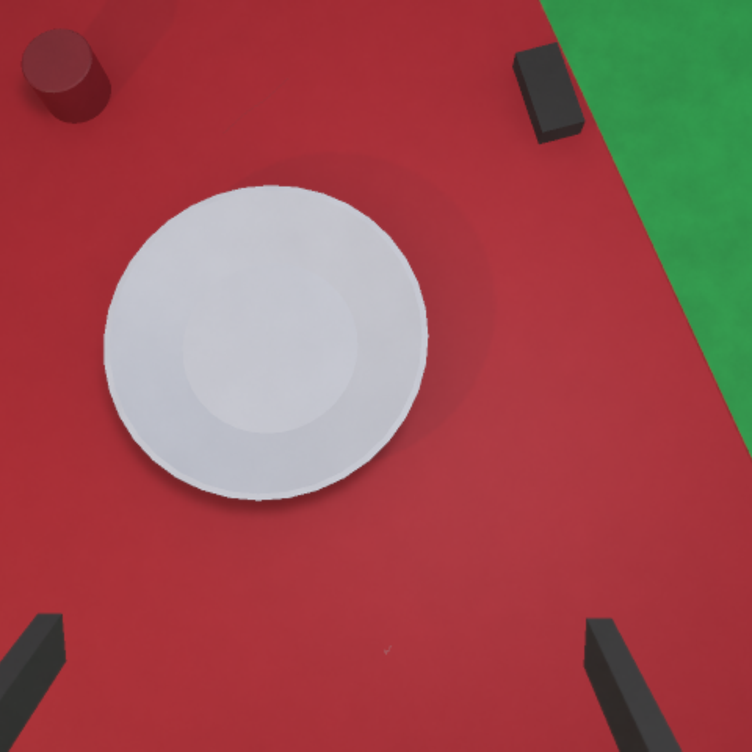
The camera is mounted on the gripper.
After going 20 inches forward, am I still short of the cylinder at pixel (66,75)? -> No
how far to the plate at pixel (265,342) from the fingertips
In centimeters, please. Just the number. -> 30.6
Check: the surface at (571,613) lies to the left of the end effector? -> No
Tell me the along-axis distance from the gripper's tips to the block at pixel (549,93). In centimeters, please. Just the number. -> 34.8
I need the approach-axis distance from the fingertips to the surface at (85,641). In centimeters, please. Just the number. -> 24.3
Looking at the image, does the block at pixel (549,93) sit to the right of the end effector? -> Yes
